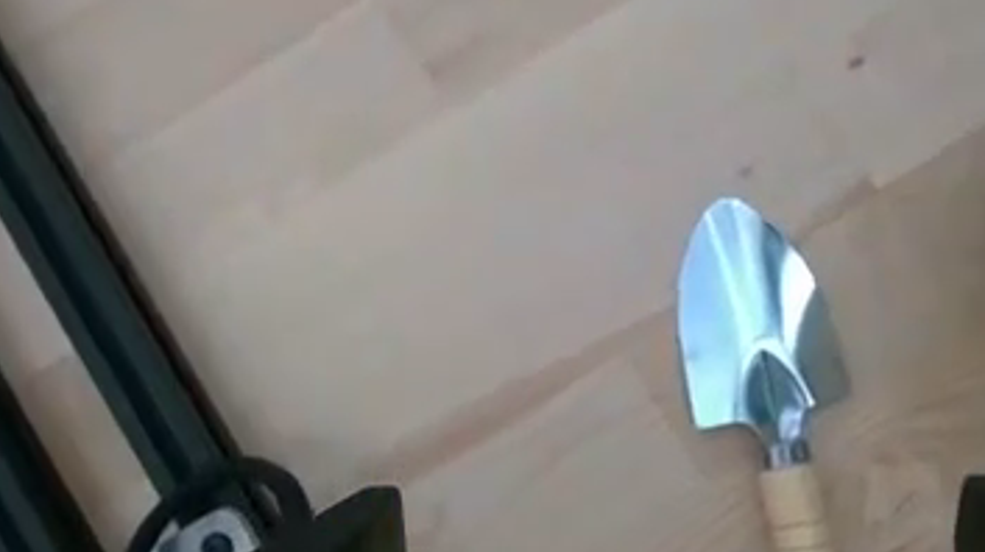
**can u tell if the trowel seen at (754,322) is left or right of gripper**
right

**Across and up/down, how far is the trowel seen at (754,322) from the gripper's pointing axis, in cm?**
right: 3.9, down: 2.9

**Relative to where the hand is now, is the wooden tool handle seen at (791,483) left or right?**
right

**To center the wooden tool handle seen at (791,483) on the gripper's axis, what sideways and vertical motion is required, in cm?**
right: 4.7, down: 6.8

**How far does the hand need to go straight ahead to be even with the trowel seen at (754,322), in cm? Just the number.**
16.5

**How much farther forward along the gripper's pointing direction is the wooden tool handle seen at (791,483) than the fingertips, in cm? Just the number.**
13.6

